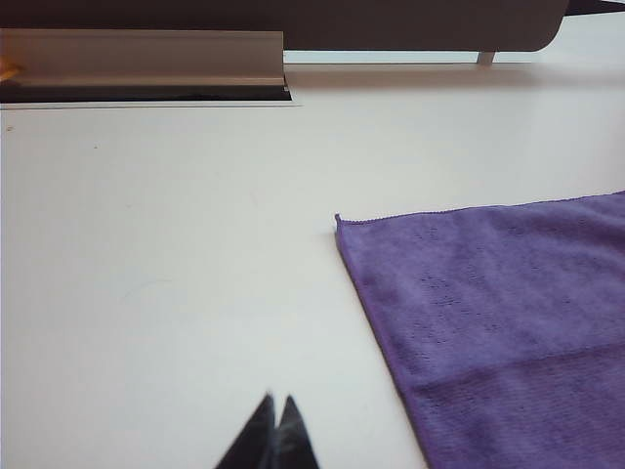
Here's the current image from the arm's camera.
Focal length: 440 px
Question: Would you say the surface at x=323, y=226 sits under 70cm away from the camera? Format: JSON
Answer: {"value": true}

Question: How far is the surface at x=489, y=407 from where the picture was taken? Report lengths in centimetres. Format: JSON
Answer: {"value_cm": 22}

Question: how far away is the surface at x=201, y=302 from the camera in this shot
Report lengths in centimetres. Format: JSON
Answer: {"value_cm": 27}

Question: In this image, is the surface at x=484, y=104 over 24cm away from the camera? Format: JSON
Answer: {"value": true}

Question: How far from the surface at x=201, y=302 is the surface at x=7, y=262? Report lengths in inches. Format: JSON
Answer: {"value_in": 5}

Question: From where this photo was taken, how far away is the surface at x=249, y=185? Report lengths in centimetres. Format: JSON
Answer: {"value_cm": 38}

